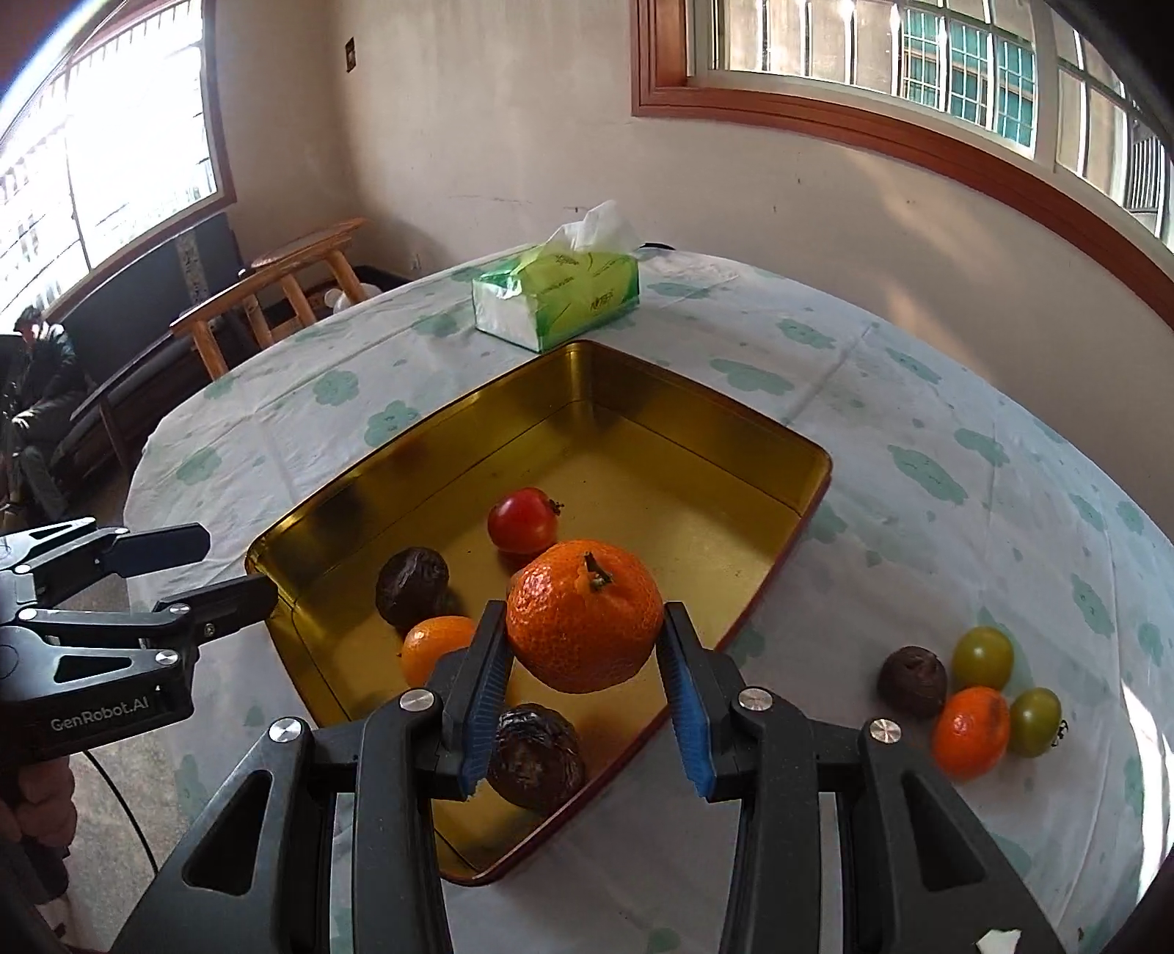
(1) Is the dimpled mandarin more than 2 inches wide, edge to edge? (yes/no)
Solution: no
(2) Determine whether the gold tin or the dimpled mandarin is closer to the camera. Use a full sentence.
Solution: Between the gold tin and the dimpled mandarin, the one more in the foreground is the dimpled mandarin.
